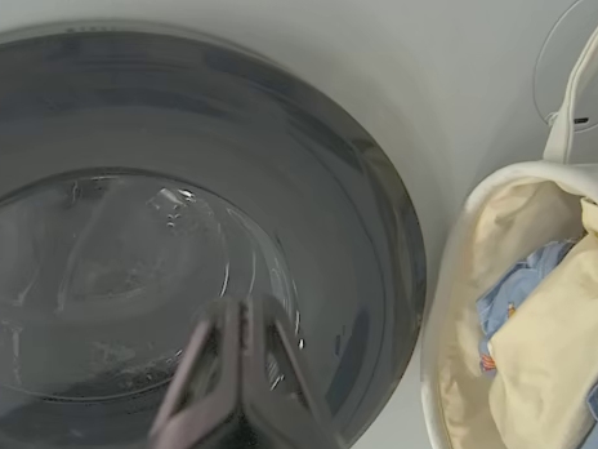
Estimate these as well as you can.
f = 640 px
[request] So how far is the spot at pixel <489, 194> from the spot at pixel <179, 106>? Answer in cm.
[reply] 22.8cm
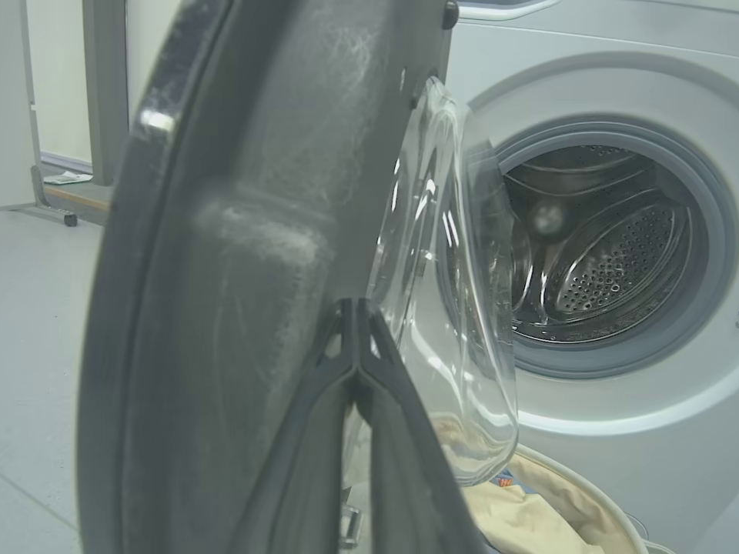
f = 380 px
[request] So how far is the spot at pixel <603, 404> from the spot at pixel <657, 290>? Answer in cm.
[reply] 17.4cm
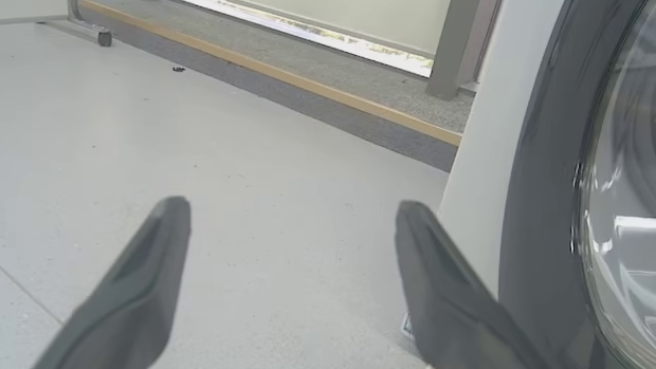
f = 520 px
[request] So how far is the spot at pixel <448, 137> from the spot at pixel <639, 32>? Answer in cm.
[reply] 80.6cm
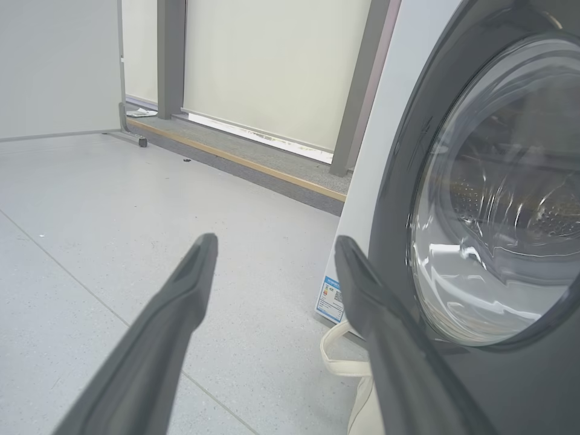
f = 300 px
[request] So how far is the spot at pixel <353, 43> from the spot at pixel <242, 99>? Answer in cm.
[reply] 69.0cm
